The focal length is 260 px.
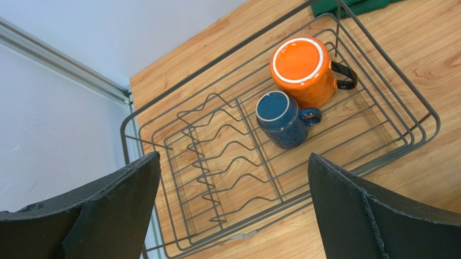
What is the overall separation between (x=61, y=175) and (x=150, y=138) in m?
0.183

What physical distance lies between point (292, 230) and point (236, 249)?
0.327ft

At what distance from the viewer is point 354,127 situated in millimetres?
408

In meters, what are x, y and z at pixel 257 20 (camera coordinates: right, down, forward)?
(0.057, -0.231, 0.554)

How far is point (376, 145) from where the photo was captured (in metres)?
0.388

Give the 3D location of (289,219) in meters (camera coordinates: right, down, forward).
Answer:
(0.092, 0.140, 0.409)

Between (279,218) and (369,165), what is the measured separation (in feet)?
0.514

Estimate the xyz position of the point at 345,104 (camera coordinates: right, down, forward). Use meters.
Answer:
(0.188, -0.041, 0.425)

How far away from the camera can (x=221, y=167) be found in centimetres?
48.5

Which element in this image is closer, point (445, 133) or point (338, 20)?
point (445, 133)

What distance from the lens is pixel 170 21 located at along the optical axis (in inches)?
22.33

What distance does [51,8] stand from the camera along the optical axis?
1.544 ft

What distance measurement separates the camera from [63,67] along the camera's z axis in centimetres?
55.2

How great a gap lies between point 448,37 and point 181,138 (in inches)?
19.07

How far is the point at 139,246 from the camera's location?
0.119 metres

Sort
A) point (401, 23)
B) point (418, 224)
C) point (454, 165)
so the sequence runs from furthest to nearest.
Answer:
point (401, 23) > point (454, 165) > point (418, 224)

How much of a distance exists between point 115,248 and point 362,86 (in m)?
0.431

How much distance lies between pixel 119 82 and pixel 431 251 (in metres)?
0.708

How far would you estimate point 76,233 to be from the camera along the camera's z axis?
0.234ft

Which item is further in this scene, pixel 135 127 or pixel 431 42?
pixel 135 127

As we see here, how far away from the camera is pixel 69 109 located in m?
0.527

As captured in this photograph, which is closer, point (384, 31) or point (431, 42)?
point (431, 42)

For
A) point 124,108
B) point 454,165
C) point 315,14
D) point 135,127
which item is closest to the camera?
point 454,165
